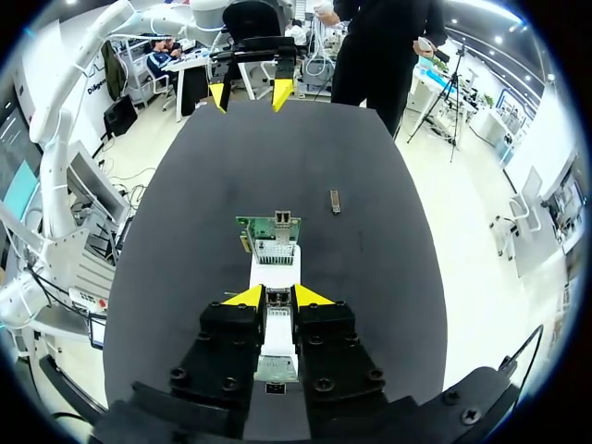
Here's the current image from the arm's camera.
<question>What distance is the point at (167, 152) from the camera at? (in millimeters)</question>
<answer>479</answer>
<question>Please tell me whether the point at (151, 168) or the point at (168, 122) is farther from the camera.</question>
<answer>point at (168, 122)</answer>
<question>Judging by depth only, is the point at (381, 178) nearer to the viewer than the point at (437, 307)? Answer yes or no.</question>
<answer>No.</answer>
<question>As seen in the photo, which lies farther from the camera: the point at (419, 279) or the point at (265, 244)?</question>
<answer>point at (419, 279)</answer>
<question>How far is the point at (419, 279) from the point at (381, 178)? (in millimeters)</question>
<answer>240</answer>
